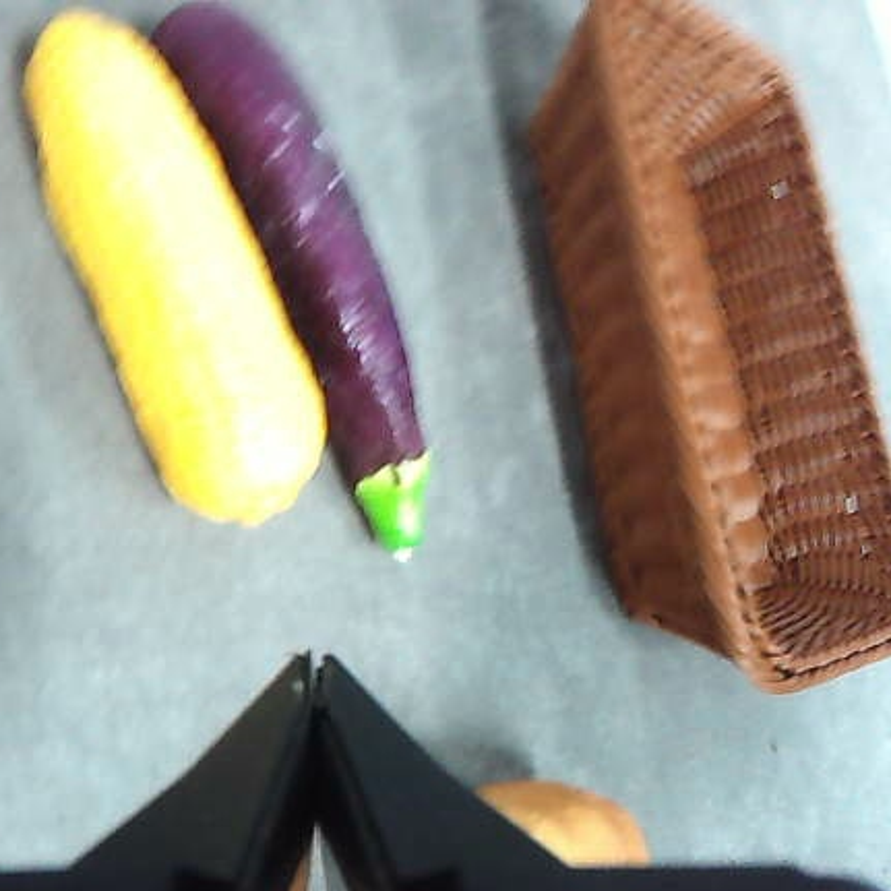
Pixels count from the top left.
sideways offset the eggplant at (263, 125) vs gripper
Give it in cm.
left: 1.4 cm
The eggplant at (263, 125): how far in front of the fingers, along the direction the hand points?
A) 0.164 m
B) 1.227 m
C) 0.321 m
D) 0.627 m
A
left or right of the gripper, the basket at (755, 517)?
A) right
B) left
A
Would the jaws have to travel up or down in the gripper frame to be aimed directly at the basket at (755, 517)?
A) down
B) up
A
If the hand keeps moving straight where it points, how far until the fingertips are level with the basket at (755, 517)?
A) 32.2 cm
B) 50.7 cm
A
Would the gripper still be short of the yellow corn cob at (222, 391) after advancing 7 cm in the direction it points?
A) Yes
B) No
A
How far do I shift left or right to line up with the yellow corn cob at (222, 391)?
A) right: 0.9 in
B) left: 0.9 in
B
